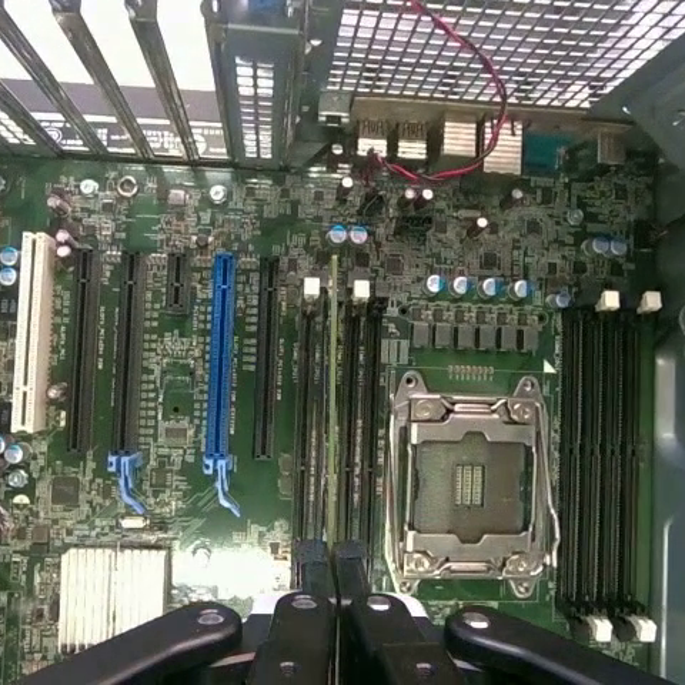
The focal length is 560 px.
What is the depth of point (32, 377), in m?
0.238
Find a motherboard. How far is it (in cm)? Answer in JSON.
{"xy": [227, 367], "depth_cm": 25.2}
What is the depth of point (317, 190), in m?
0.262
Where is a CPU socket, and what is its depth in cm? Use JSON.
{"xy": [468, 488], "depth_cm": 25.8}
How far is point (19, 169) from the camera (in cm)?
25.4
